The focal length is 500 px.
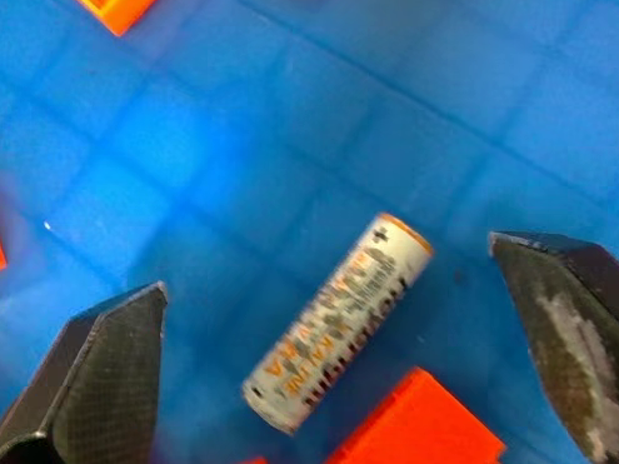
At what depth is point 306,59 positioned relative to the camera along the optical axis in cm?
12.8

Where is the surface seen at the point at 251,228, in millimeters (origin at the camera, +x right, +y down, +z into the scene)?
(-14, -1, 122)

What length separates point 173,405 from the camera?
0.114m

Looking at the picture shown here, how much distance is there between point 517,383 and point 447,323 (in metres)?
0.019

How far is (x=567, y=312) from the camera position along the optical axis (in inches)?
3.08

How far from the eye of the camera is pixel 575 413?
0.077 meters

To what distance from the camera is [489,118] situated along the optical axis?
0.122m

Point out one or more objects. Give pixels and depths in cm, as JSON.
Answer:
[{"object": "battery", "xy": [335, 322], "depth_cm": 10.3}]

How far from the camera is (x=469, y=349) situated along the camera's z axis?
0.368 ft

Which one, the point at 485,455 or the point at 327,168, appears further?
the point at 327,168

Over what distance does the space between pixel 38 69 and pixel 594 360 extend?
14.6 centimetres

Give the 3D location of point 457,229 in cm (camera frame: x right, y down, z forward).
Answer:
(3.4, -0.1, 11.8)

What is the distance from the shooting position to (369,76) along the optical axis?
126 mm

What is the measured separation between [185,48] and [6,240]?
0.069 metres

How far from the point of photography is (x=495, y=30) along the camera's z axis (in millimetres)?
125

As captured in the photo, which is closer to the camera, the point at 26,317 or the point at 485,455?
the point at 485,455

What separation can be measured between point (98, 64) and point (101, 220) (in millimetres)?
44
